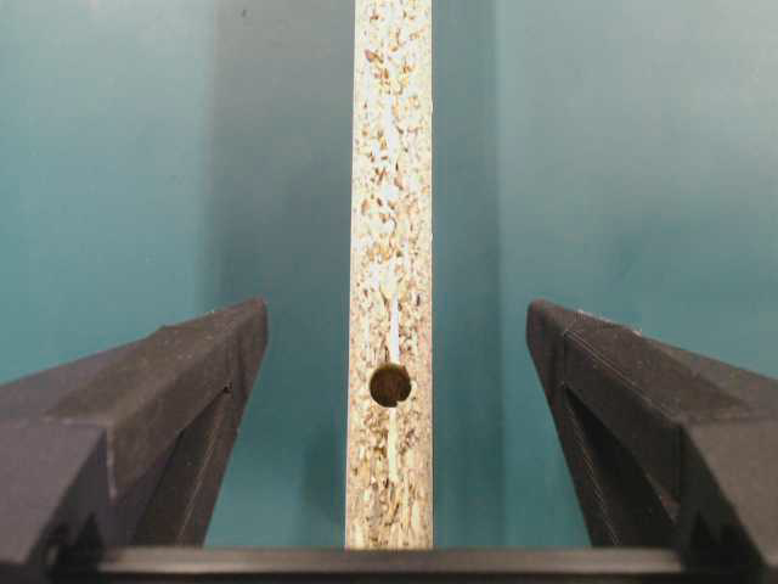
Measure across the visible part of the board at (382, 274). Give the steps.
Real span ≈ 1.6 cm
Opposite edges: (350, 274), (432, 274)
Apparent span = 432 − 350 = 82 px
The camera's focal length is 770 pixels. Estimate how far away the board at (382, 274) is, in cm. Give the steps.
Depth = focal length × real span / apparent span = 770 × 1.6 / 82 = 15.0 cm
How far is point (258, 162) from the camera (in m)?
0.203
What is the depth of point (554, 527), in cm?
18.8
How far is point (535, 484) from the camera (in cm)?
19.0
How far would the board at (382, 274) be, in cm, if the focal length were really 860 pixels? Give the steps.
Depth = focal length × real span / apparent span = 860 × 1.6 / 82 = 16.8 cm
